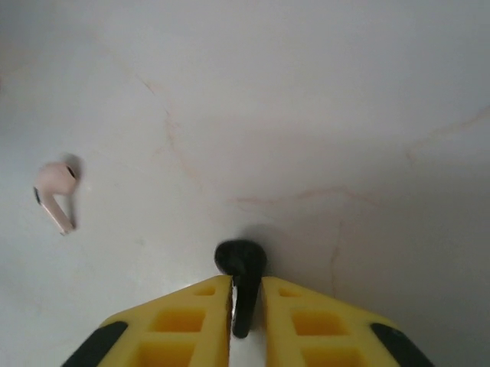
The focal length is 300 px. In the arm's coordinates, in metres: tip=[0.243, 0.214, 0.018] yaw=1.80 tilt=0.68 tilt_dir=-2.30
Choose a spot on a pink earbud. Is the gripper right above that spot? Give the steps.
Pink earbud: at (54, 189)
Where the gripper would land: (247, 290)
Offset right in the image ≈ -0.094 m
Offset up in the image ≈ 0.033 m
Image right, in the arm's axes = (cos(yaw), sin(yaw)) = (cos(1.80), sin(1.80)) = (-0.227, 0.974)
Image up, in the arm's axes = (-sin(yaw), cos(yaw)) = (-0.974, -0.227)
Move = offset right * image right + offset up * image up = -0.094 * (-0.227, 0.974) + 0.033 * (-0.974, -0.227) = (-0.011, -0.099) m
Goal = tip + move = (0.243, 0.214) + (-0.011, -0.099) = (0.232, 0.115) m
Length of the move = sqrt((-0.011)^2 + (-0.099)^2) = 0.100 m
Lined up (within 0.02 m)? 0.100 >= 0.02, so no
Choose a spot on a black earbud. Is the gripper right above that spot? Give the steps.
Black earbud: at (240, 264)
Where the gripper would land: (247, 290)
Offset right in the image ≈ 0.001 m
Offset up in the image ≈ 0.009 m
Image right, in the arm's axes = (cos(yaw), sin(yaw)) = (cos(1.80), sin(1.80)) = (-0.227, 0.974)
Image up, in the arm's axes = (-sin(yaw), cos(yaw)) = (-0.974, -0.227)
Move = offset right * image right + offset up * image up = 0.001 * (-0.227, 0.974) + 0.009 * (-0.974, -0.227) = (-0.009, -0.001) m
Goal = tip + move = (0.243, 0.214) + (-0.009, -0.001) = (0.234, 0.213) m
Length of the move = sqrt((-0.009)^2 + (-0.001)^2) = 0.009 m
Lined up (within 0.02 m)? 0.009 < 0.02, so yes
